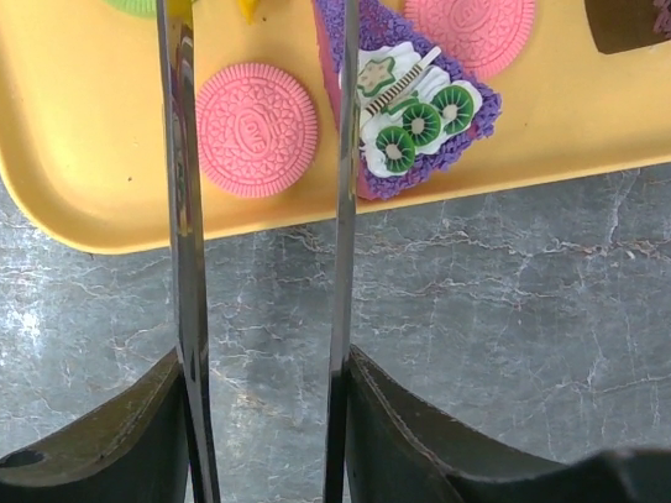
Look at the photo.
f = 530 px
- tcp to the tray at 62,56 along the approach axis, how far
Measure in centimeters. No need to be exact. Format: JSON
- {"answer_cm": 9}
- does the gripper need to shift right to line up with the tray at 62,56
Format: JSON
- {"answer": false}
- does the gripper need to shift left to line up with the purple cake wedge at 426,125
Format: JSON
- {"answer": false}
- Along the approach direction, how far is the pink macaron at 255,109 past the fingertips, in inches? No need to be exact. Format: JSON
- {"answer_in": 3}
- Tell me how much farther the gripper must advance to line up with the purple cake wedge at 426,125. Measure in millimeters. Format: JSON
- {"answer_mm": 51}
